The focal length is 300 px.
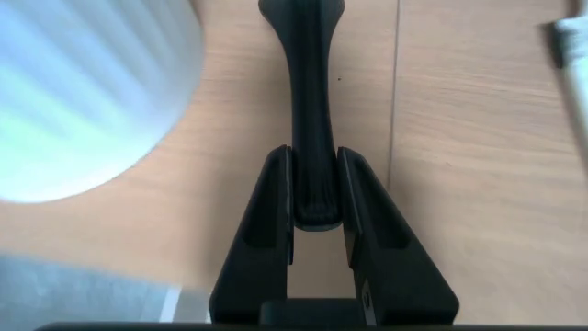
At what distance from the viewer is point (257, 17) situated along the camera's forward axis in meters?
0.229

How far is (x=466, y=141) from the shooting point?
0.186 m

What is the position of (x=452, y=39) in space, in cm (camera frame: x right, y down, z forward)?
(12.1, -9.7, 22.4)

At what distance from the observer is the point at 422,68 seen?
8.40 inches

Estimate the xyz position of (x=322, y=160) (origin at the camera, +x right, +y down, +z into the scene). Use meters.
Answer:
(0.013, -0.003, 0.125)

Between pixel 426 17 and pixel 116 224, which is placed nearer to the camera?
pixel 116 224

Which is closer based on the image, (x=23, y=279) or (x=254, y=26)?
(x=23, y=279)

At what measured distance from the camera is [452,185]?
17.4 centimetres

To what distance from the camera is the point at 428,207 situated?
0.170m

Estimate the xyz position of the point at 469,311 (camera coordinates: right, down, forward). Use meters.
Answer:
(0.087, 0.071, 0.148)

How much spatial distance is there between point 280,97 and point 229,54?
5.4 centimetres

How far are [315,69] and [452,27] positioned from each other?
15.4cm

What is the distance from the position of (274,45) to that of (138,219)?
0.149 m

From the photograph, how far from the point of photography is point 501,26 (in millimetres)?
226

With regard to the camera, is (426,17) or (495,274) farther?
(426,17)

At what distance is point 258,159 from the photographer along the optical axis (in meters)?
0.188

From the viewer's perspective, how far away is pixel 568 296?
0.480 ft

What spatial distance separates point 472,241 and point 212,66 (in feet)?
0.649

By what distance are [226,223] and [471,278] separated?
0.134 metres

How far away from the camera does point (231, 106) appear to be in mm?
203

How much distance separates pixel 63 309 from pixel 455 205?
230 mm
